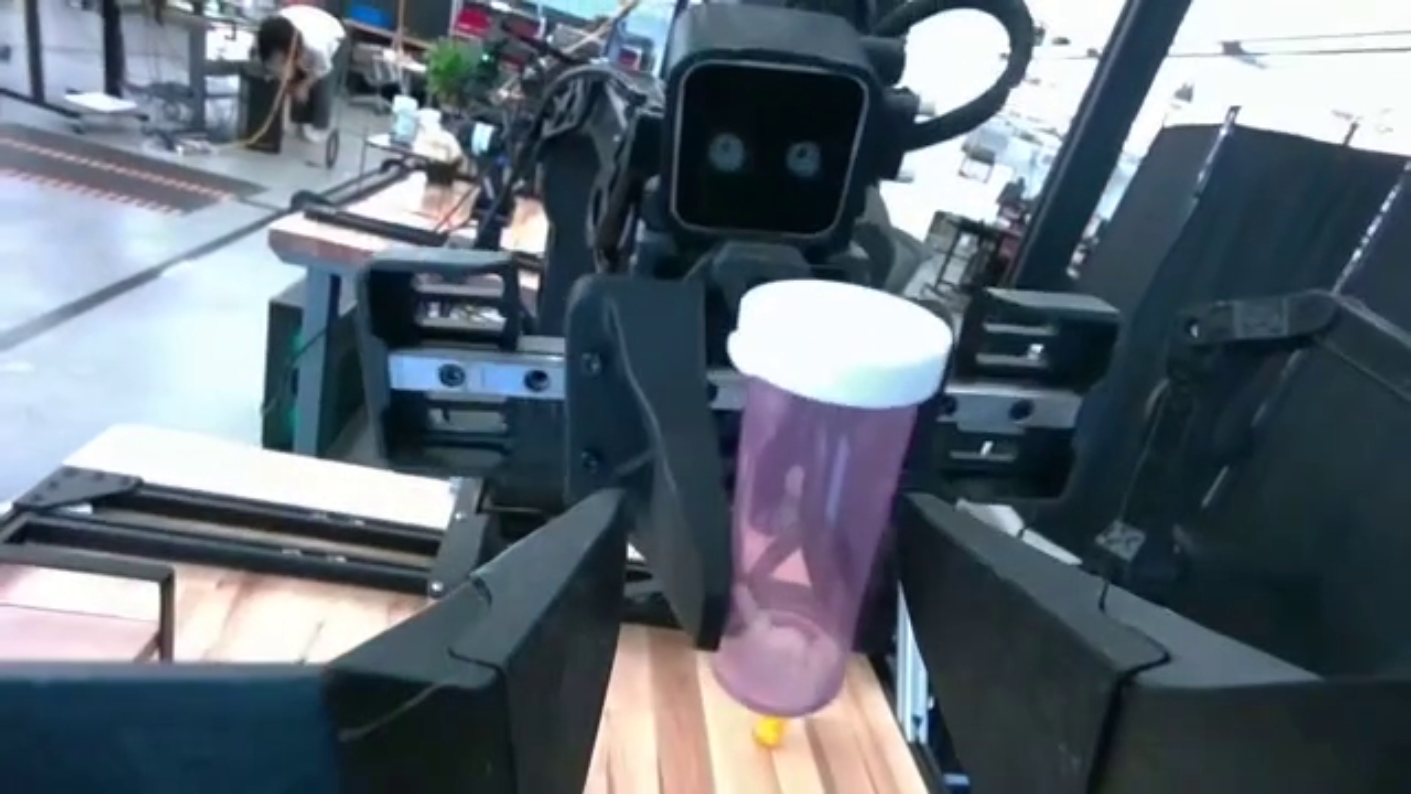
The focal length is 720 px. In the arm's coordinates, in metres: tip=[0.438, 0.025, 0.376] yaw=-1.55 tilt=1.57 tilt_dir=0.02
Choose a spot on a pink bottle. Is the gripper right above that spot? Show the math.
Pink bottle: pixel (841, 349)
Where the gripper would land: (776, 527)
Gap right in the image ≈ 0.000 m
Gap up in the image ≈ 0.001 m
Image right, in the arm's axes = (cos(yaw), sin(yaw)) = (cos(-1.55), sin(-1.55)) = (0.021, -1.000)
Image up, in the arm's axes = (-sin(yaw), cos(yaw)) = (1.000, 0.021)
Move = gap right * image right + gap up * image up = 0.000 * (0.021, -1.000) + 0.001 * (1.000, 0.021) = (0.001, 0.000) m
Goal = tip + move = (0.438, 0.025) + (0.001, 0.000) = (0.439, 0.025) m
Distance to move = sqrt(0.001^2 + 0.000^2) = 0.001 m
Lined up (within 0.02 m)? 0.001 < 0.02, so yes
